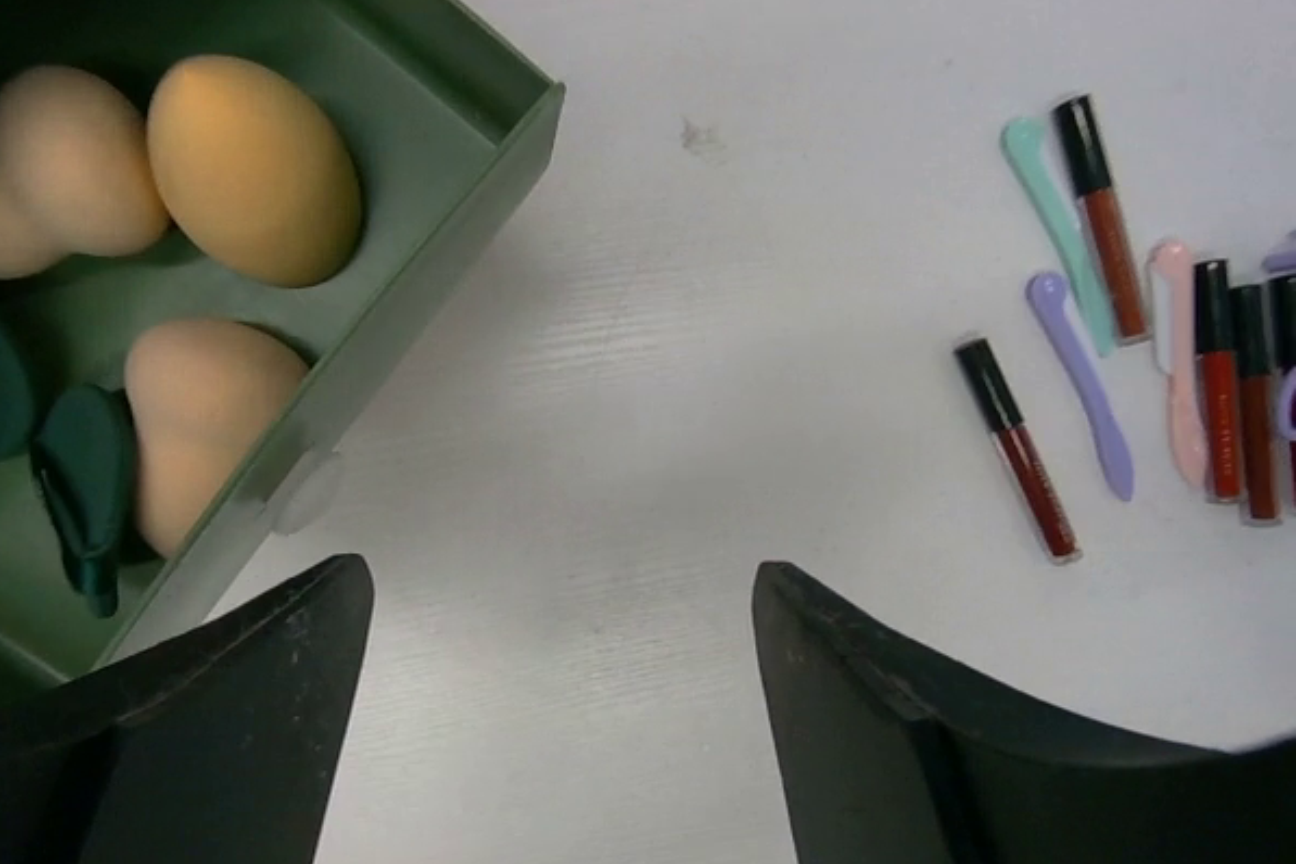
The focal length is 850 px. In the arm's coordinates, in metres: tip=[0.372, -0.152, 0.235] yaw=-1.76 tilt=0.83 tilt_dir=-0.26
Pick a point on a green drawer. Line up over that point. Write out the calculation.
Green drawer: pixel (443, 116)
Spot straight below the gripper: (544, 492)
Error right in the image ≈ -0.026 m
Error up in the image ≈ 0.099 m
Image right, in the arm's axes = (cos(yaw), sin(yaw)) = (cos(-1.76), sin(-1.76)) = (-0.188, -0.982)
Image up, in the arm's axes = (-sin(yaw), cos(yaw)) = (0.982, -0.188)
Move = error right × image right + error up × image up = -0.026 × (-0.188, -0.982) + 0.099 × (0.982, -0.188) = (0.102, 0.007) m
Goal = tip + move = (0.372, -0.152) + (0.102, 0.007) = (0.474, -0.145) m
Distance to move = √(0.102² + 0.007²) = 0.102 m
Lined up before moving (within 0.02 m)? 0.102 ≥ 0.02, so no
